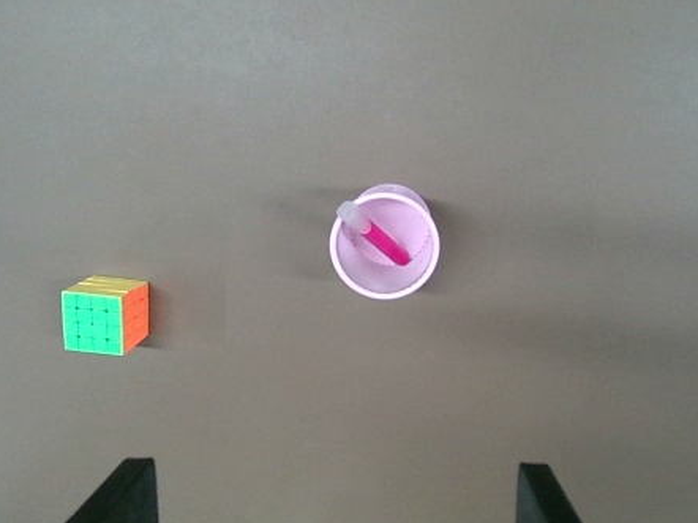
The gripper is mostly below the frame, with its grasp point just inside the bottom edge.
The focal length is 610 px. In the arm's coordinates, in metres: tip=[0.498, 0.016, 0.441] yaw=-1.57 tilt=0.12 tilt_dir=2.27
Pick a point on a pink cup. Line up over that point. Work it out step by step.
Pink cup: at (422, 266)
Spot straight below the gripper: (407, 258)
Offset right in the image ≈ 0.015 m
Offset up in the image ≈ 0.002 m
Image right, in the arm's axes = (cos(yaw), sin(yaw)) = (cos(-1.57), sin(-1.57)) = (0.001, -1.000)
Image up, in the arm's axes = (-sin(yaw), cos(yaw)) = (1.000, 0.001)
Move = offset right × image right + offset up × image up = 0.015 × (0.001, -1.000) + 0.002 × (1.000, 0.001) = (0.002, -0.015) m
New position = tip + move = (0.498, 0.016) + (0.002, -0.015) = (0.500, 0.001) m
Length of the move = √(0.002² + (-0.015)²) = 0.015 m
Lined up before the move (within 0.02 m)? 0.015 < 0.02, so yes
